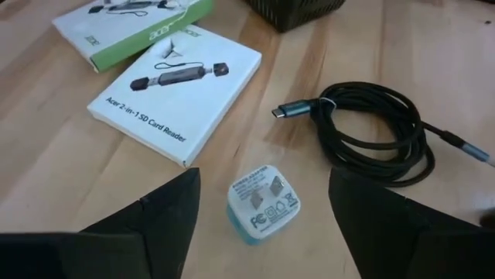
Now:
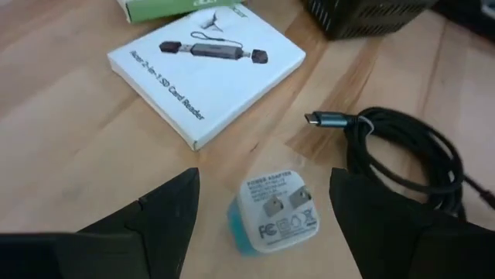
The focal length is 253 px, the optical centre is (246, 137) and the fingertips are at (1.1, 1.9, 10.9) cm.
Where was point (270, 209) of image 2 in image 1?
[256, 202]
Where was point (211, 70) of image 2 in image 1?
[180, 95]
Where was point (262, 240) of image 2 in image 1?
[256, 229]
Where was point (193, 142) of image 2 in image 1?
[182, 162]
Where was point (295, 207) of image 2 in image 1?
[277, 194]
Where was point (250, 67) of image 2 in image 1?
[215, 81]
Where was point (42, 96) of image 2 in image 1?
[42, 159]
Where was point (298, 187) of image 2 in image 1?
[273, 178]
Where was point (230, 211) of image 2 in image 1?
[229, 213]
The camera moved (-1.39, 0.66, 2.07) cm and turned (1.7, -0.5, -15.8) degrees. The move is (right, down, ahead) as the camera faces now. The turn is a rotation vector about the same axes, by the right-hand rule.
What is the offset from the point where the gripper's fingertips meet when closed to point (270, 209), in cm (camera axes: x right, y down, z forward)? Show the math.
Match in image 1: (256, 202)
Lens distortion: small
Without the rotation = (256, 202) rotated by (-1.7, 0.5, 15.8) degrees = (239, 211)
Shift in x = 239 - 270 = -31 px
Pixels from centre = 239 - 246 = -7 px
Depth = (focal length * move right - pixels from centre * move ahead) / shift = (253 * (-1.39) - (-7) * 2.07) / (-31) = (-351.67 - (-14.49)) / (-31) = -337.18 / (-31) = 10.9 cm
Right of the camera = (x - centre x) * depth / focal length = (270 - 246) * 10.9 / 253 = 1.0 cm
Down from the camera = (y - centre y) * depth / focal length = (209 - 137) * 10.9 / 253 = 3.1 cm
From the fingertips = (right, down, depth) - fingertips = (1.0, 3.1, 10.9) - (1.1, 1.9, 10.9) = (-0.1, 1.2, 0.0) cm
Between the fingers? maybe
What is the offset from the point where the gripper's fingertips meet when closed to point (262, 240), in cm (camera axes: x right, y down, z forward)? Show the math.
Match in image 1: (256, 229)
Lens distortion: small
Without the rotation = (256, 229) rotated by (-1.7, 0.5, 15.8) degrees = (232, 237)
Shift in x = 232 - 262 = -30 px
Pixels from centre = 232 - 246 = -14 px
Depth = (focal length * move right - pixels from centre * move ahead) / shift = (253 * (-1.39) - (-14) * 2.07) / (-30) = (-351.67 - (-28.98)) / (-30) = -322.69 / (-30) = 10.8 cm
Right of the camera = (x - centre x) * depth / focal length = (262 - 246) * 10.8 / 253 = 0.7 cm
Down from the camera = (y - centre y) * depth / focal length = (240 - 137) * 10.8 / 253 = 4.4 cm
From the fingertips = (right, down, depth) - fingertips = (0.7, 4.4, 10.8) - (1.1, 1.9, 10.9) = (-0.4, 2.5, -0.1) cm
Between the fingers? no
